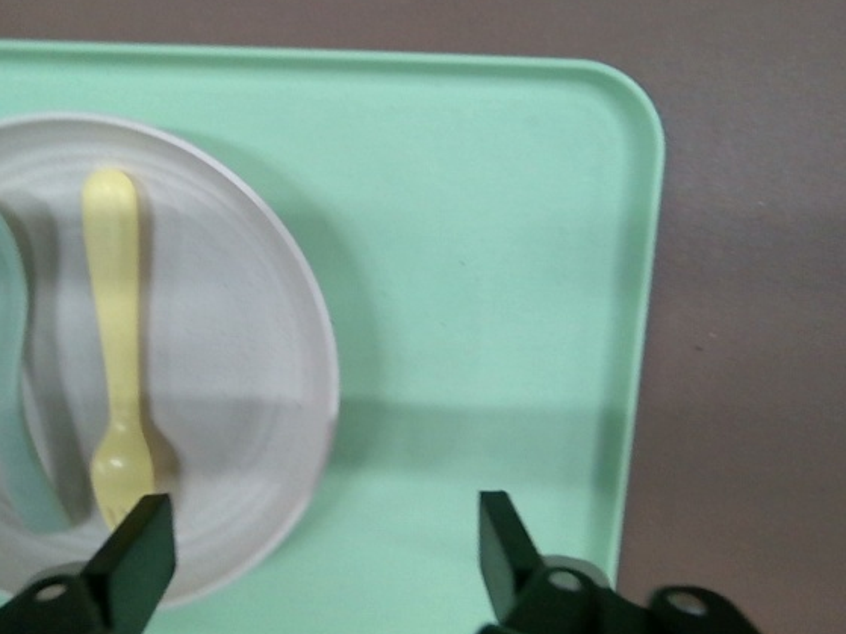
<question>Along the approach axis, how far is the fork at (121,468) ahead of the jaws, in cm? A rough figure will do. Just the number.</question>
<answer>7</answer>
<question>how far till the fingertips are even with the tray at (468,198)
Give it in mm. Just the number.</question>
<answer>77</answer>
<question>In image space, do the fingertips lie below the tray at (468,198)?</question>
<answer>yes</answer>
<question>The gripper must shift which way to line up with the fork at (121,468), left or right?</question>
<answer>left</answer>
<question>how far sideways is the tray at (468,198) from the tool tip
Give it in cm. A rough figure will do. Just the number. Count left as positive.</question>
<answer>-5</answer>
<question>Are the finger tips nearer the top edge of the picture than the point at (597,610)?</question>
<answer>yes</answer>
